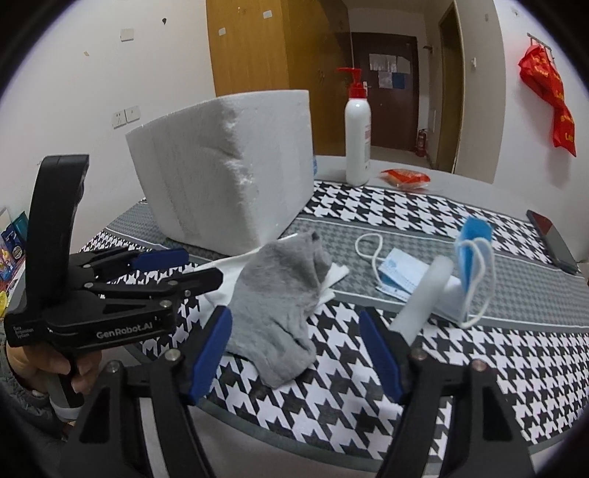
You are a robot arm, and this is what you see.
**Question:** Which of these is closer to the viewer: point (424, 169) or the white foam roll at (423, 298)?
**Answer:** The white foam roll at (423, 298)

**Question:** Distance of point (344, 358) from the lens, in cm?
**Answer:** 14.4cm

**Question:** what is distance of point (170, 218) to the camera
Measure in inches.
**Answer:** 9.7in

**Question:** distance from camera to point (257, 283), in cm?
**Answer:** 19.0cm

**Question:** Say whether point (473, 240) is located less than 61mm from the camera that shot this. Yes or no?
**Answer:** No

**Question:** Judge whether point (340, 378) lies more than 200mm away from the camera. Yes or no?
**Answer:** No

